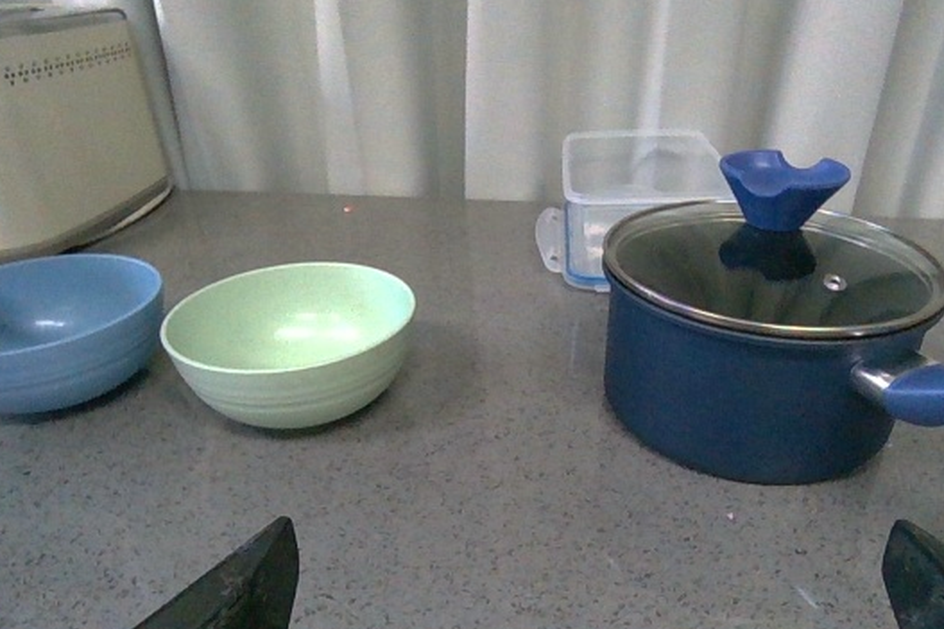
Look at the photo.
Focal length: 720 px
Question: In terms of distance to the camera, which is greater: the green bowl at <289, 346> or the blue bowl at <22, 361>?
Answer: The green bowl.

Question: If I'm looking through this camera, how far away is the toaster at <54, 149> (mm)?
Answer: Approx. 562 mm.

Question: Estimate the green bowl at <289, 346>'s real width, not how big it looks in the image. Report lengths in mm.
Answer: Approx. 122 mm.

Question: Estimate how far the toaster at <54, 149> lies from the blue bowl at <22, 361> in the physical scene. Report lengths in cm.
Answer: Approx. 30.4 cm.

